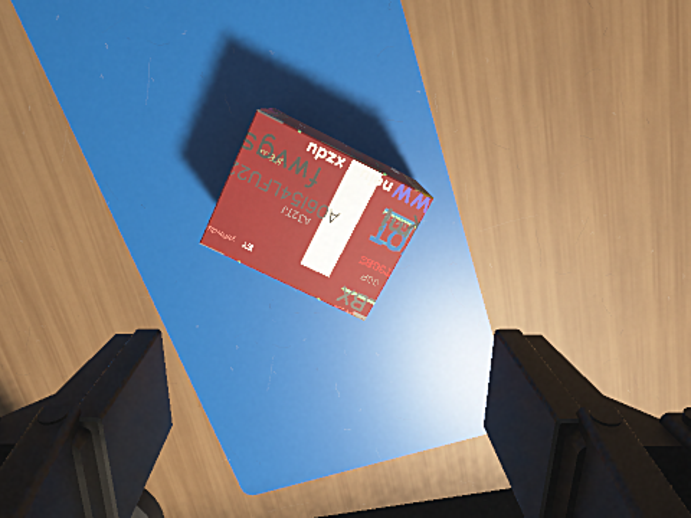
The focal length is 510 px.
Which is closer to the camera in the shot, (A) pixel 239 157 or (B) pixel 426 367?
(A) pixel 239 157

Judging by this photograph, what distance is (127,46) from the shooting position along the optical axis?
309 mm

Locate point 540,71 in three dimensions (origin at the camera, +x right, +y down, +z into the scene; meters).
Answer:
(0.119, -0.115, 0.318)

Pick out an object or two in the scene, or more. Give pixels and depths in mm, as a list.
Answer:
- box [314,213]: 272 mm

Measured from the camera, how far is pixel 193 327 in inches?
14.36

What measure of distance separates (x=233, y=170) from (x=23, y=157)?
170mm

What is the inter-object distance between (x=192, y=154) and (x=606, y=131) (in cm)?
26.6

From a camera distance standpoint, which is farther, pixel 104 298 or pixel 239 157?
pixel 104 298

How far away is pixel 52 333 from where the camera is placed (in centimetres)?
36.7

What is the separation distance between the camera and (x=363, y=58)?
31.3 cm

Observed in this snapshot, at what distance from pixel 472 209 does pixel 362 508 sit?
0.257 meters

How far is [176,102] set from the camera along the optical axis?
31.9cm

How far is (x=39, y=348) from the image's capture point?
370 millimetres

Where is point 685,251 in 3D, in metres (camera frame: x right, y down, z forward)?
(0.229, -0.005, 0.354)

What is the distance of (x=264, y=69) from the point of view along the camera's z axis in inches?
12.36

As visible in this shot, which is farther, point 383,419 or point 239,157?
point 383,419

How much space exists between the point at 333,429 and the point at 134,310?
17.4cm

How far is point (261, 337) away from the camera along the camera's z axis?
368mm
